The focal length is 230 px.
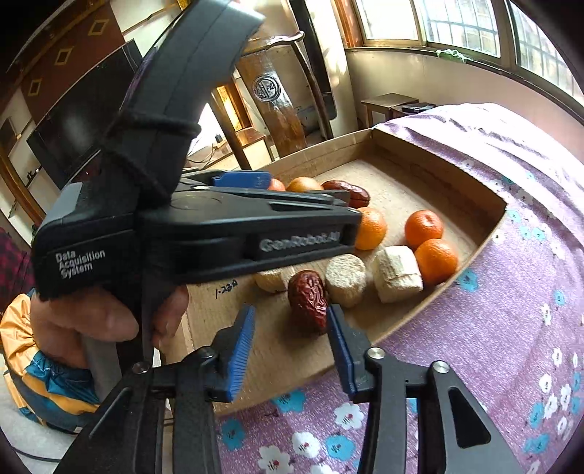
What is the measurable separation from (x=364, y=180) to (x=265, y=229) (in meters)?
0.211

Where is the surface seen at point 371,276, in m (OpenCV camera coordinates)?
(0.064, 0.019, 0.164)

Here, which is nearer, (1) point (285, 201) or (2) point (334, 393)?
(1) point (285, 201)

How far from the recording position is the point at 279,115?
2.153 ft

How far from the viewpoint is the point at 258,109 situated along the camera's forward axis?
24.75 inches

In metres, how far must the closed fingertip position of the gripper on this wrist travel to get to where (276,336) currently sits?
0.036

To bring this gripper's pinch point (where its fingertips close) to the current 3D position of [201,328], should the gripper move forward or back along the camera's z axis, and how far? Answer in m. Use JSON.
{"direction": "forward", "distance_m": 0.041}

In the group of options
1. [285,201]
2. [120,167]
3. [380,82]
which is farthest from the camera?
[380,82]

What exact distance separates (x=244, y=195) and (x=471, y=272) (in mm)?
186

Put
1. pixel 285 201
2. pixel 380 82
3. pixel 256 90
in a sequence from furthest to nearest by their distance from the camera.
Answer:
pixel 380 82
pixel 256 90
pixel 285 201

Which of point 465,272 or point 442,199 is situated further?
point 442,199

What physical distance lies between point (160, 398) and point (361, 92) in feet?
7.049

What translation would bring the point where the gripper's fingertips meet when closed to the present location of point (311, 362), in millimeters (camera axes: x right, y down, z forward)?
(14, 38, 7)

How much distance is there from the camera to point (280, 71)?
149.4 cm

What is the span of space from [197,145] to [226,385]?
2106 mm

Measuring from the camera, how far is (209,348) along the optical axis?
0.080 metres

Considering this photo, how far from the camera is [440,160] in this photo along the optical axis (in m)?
0.184

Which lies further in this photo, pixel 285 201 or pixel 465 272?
pixel 465 272

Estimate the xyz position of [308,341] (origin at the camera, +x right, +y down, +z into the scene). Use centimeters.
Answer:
(1.4, 6.2, 14.6)

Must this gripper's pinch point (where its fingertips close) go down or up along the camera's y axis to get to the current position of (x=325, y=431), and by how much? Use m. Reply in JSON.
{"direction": "down", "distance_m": 0.081}

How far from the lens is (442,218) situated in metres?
0.181

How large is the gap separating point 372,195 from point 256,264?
0.628 feet

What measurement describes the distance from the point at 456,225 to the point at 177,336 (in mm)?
265

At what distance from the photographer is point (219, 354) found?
3.07 inches

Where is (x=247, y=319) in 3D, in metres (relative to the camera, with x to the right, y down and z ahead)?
(-0.020, 0.034, 0.106)

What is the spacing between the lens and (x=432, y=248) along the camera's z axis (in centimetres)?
13.1

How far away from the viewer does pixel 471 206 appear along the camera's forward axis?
0.549ft
